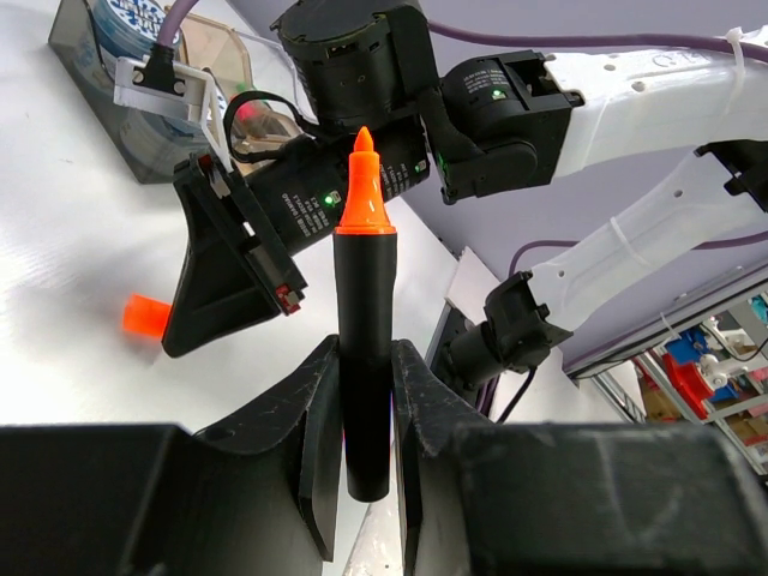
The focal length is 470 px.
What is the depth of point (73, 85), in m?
0.386
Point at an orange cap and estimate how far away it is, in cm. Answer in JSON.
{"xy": [145, 317], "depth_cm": 30.9}
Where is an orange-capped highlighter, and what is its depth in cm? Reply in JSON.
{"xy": [366, 237], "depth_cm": 11.4}
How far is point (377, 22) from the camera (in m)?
0.216
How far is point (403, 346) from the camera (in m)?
0.131
